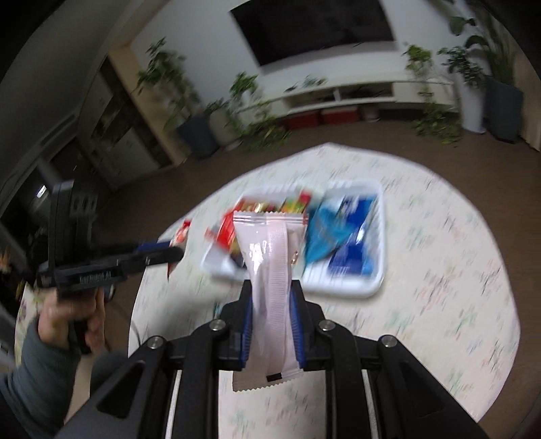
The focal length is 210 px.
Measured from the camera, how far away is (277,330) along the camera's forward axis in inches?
3.94

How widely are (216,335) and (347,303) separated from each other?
202 millimetres

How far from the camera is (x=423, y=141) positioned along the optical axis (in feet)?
3.548

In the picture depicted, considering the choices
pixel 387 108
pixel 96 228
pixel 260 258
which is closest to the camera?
pixel 260 258

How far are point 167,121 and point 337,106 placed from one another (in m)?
2.214

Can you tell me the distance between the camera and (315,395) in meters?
0.178

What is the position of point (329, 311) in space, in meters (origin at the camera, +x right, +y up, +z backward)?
(0.070, -0.093, -0.232)

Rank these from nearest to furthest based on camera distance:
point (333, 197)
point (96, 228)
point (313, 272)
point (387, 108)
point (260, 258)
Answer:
point (260, 258)
point (313, 272)
point (333, 197)
point (387, 108)
point (96, 228)

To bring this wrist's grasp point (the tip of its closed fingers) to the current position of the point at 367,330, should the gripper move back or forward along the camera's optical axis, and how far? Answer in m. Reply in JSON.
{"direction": "forward", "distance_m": 0.068}

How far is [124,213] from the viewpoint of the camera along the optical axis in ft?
8.371

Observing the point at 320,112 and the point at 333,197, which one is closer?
the point at 333,197

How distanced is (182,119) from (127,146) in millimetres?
1565

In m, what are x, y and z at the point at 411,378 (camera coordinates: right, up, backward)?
(0.047, -0.048, -0.045)

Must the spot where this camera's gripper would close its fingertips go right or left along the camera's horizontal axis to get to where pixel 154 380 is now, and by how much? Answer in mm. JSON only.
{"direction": "left", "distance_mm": 38}

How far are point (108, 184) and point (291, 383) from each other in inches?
219.24

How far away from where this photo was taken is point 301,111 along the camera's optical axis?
1730 mm

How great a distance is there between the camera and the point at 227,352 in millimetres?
65

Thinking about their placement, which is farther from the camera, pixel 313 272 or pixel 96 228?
pixel 96 228

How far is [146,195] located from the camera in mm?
2558

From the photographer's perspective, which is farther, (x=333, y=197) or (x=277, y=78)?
(x=277, y=78)

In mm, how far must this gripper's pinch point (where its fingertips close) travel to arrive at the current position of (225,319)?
53

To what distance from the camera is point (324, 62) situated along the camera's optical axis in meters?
1.358

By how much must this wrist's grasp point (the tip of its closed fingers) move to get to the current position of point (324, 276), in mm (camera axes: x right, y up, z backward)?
(68, -17, -130)

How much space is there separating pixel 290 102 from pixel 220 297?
197.4cm

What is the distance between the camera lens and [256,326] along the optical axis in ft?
0.334

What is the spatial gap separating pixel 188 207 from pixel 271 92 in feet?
4.672

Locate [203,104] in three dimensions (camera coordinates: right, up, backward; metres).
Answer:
(-0.822, 1.567, -2.051)
